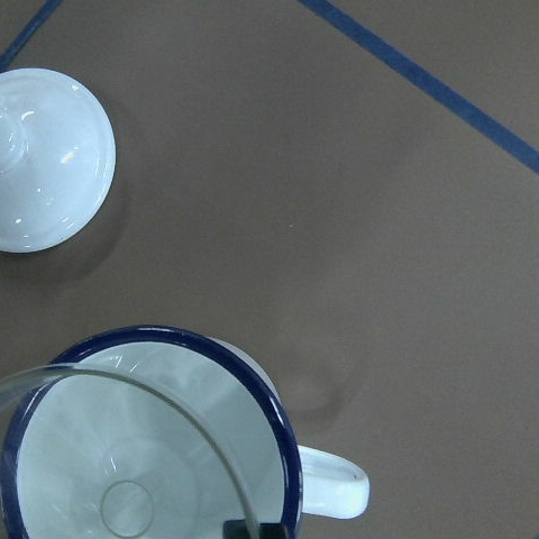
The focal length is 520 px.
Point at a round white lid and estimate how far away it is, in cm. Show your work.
Position in the image: (27, 154)
Opposite edges: (25, 69), (25, 252)
Apparent span = 252 - 69 = 183 px
True span: about 10.6 cm
Depth = focal length * true span / apparent span = 520 * 10.6 / 183 = 30.1 cm
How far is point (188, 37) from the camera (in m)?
0.306
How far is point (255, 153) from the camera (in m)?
0.293
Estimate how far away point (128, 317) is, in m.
0.294
